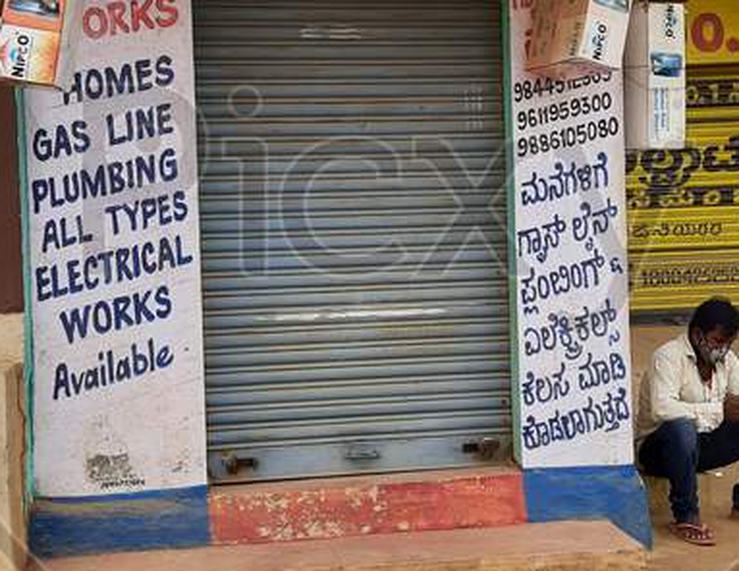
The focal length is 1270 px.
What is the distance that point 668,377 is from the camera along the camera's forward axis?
19.7 feet

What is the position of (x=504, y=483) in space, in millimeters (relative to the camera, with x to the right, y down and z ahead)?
(587, 857, 5580)

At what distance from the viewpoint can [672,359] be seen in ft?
19.7

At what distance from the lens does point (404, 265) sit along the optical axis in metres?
5.71

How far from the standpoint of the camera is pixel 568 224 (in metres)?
5.63

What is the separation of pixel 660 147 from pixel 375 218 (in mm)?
1330

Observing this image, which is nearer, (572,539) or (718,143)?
(572,539)

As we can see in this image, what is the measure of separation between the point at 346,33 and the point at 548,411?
1902 mm

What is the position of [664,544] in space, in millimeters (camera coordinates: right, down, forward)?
(1385, 1214, 6028)

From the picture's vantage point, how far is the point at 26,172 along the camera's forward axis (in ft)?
16.7

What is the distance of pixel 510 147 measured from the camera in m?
5.57

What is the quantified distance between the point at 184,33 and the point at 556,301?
1.99m

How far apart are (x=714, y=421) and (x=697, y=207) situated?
711 centimetres

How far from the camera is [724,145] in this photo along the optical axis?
12.9 m

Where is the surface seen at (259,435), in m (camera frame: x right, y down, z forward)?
(-0.48, 0.65, 5.60)

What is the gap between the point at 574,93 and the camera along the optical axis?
558cm

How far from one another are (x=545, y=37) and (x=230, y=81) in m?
1.38

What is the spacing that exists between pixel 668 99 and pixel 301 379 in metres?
2.06

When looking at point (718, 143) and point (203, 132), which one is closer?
point (203, 132)

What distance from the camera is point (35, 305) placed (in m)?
5.15
